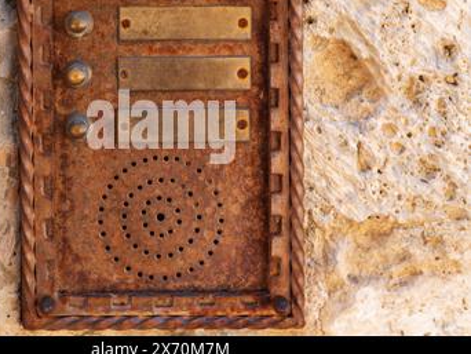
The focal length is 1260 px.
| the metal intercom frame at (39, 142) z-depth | 62.0 centimetres |
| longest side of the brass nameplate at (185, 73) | 6.5 centimetres |
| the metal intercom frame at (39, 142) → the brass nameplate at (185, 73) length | 7.9 centimetres |
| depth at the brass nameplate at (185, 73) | 62.2 centimetres |
